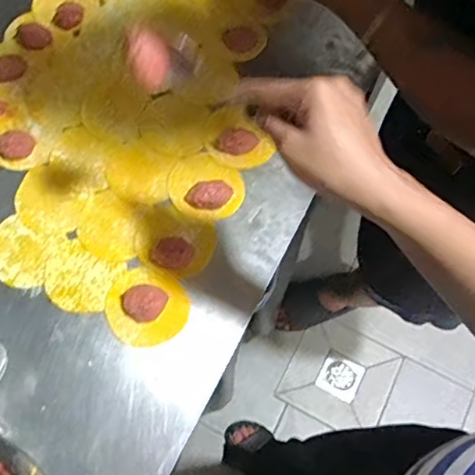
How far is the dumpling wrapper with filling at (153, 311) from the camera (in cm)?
53.6
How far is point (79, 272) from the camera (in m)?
0.549
